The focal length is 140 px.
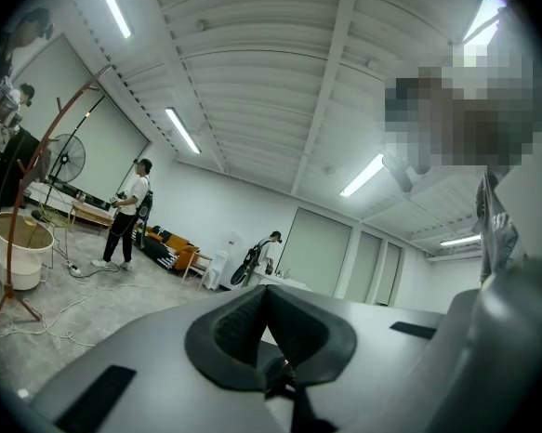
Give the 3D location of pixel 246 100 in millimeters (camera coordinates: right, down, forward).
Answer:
(-312, -1559, 1559)

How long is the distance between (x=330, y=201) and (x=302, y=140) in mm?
1799

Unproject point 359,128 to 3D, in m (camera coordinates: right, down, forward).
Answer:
(1.077, -1.064, 1.392)

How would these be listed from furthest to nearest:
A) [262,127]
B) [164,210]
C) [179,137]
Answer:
1. [164,210]
2. [179,137]
3. [262,127]

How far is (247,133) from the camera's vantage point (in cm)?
217.3

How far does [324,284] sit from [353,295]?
0.858m

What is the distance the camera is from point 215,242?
10.348 feet

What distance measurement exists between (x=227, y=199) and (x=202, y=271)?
72.36 inches

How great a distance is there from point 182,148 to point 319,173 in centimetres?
362.1

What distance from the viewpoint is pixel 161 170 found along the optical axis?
130.48 inches

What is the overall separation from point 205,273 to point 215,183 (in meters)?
2.312

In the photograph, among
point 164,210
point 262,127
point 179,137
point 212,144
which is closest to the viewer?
point 262,127

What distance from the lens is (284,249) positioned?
324.6cm

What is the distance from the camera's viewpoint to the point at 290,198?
3.531 metres

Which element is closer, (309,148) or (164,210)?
(309,148)

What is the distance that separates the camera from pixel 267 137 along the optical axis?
214.9 centimetres

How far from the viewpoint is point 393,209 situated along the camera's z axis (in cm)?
245.9

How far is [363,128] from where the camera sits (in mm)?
1360

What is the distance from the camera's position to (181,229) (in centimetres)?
319.8

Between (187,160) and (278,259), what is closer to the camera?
(278,259)

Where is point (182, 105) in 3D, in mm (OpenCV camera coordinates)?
(-1531, -1964, 1823)

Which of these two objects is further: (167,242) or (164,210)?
(164,210)

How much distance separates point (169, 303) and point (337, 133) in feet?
10.291
